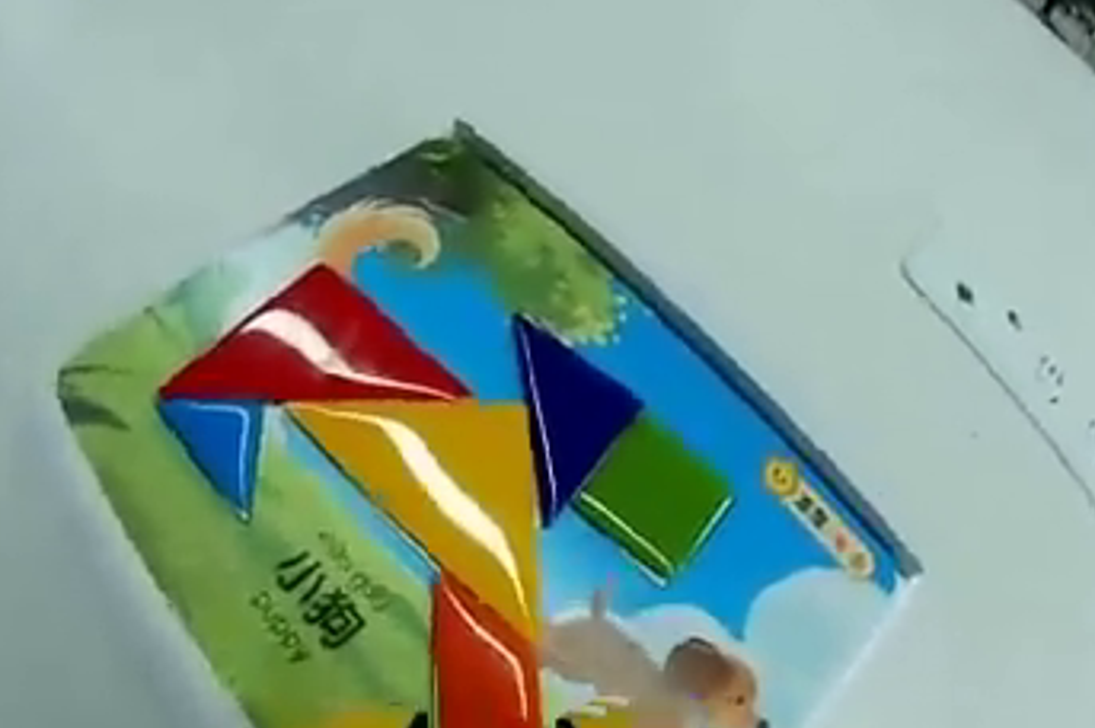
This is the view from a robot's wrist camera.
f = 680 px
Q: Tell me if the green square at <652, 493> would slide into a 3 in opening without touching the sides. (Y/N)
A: Y
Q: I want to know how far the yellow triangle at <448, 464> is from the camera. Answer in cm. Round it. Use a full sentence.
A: The estimated depth of the yellow triangle at <448, 464> from the camera is 16 cm.
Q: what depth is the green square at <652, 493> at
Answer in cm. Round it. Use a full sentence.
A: The distance from the camera to the green square at <652, 493> is 17 cm.
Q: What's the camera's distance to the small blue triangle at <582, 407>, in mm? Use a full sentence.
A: The distance from the camera to the small blue triangle at <582, 407> is 174 mm.
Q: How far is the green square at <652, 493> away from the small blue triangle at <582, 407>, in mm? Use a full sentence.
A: The Euclidean distance from the green square at <652, 493> to the small blue triangle at <582, 407> measures 29 mm.
